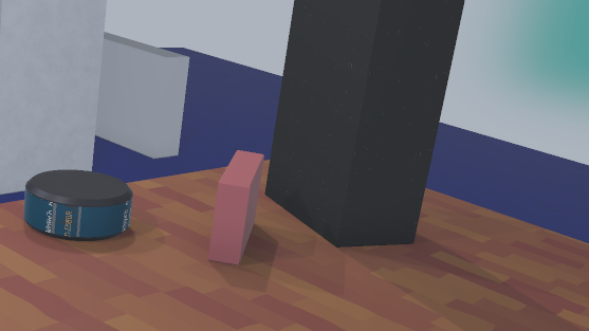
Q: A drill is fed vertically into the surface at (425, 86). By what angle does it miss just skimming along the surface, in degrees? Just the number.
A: 0
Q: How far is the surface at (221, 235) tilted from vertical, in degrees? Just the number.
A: 0
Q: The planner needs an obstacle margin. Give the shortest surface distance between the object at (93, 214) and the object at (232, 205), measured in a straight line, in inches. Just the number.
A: 2.8
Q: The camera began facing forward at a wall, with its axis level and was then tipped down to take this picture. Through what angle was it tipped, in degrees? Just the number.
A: 15
